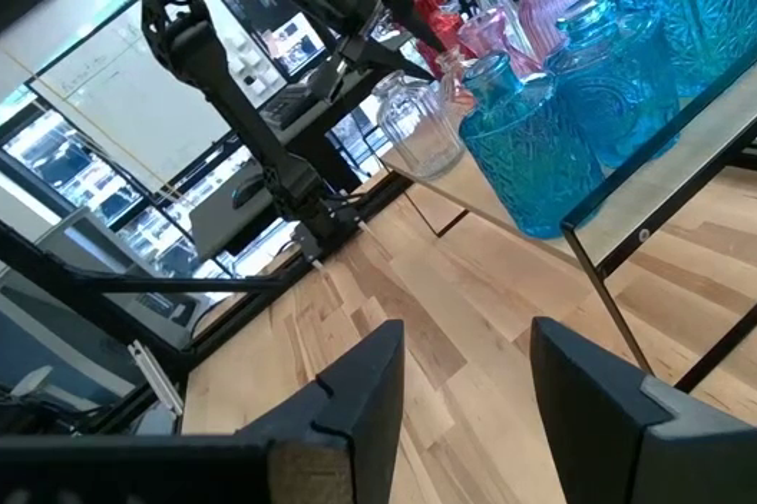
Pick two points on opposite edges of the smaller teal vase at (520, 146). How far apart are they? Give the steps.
Real size ≈ 5.9 cm
Edge pixels: (480, 169), (573, 117)
Apparent size = sqrt((573 - 480)^2 + (169 - 117)^2) = 107 px
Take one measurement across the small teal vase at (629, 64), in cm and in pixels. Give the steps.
Real size ≈ 6.3 cm
Edge pixels: (568, 102), (666, 42)
Apparent size = sqrt((666 - 568)^2 + (102 - 42)^2) = 115 px
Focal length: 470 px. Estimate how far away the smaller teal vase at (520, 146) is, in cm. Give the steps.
Distance from the camera = focal length * real size / apparent size = 470 * 5.9 / 107 = 25.9 cm
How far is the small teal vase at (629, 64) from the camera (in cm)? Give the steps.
Distance from the camera = focal length * real size / apparent size = 470 * 6.3 / 115 = 25.7 cm
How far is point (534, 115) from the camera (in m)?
0.249
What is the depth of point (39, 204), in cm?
285.9
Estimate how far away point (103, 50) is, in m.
2.683
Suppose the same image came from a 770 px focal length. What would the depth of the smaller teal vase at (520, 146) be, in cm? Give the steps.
Distance from the camera = focal length * real size / apparent size = 770 * 5.9 / 107 = 42.5 cm
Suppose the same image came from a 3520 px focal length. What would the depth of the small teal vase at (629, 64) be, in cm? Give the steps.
Distance from the camera = focal length * real size / apparent size = 3520 * 6.3 / 115 = 192.8 cm
